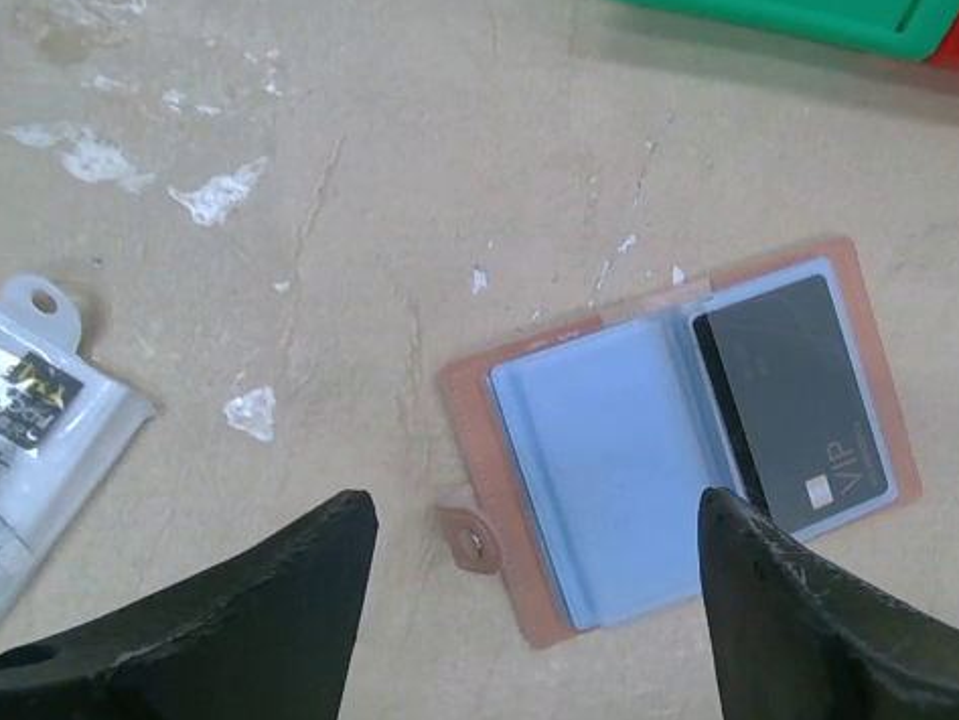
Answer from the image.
Query: nearer the camera? the white packet seen at <25, 426> or the black credit card seen at <777, 355>
Result: the white packet
Query: how long is the black credit card seen at <777, 355>
(Unit: millimetres)
Result: ~84 mm
